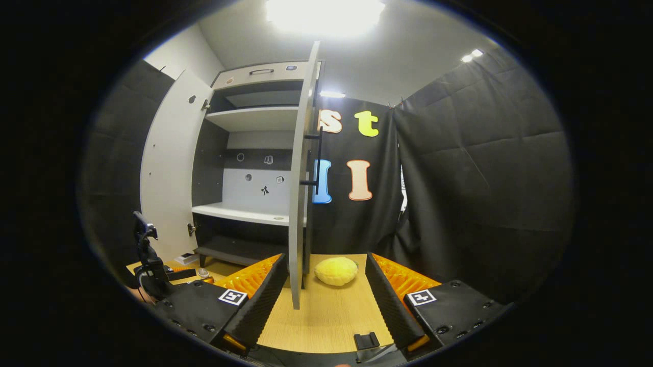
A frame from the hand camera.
[INFO] viewer distance to the point at (415,296): 6.4 centimeters
[INFO] 3D dist the point at (232,135) to the point at (245,186): 35.6 centimeters
[INFO] distance from camera to the point at (232,135): 80.3 centimeters
[INFO] nearer item, the point at (436,136) vs the point at (197,244): The point at (197,244)
[INFO] the point at (201,118) or the point at (245,186) nearer camera: The point at (201,118)
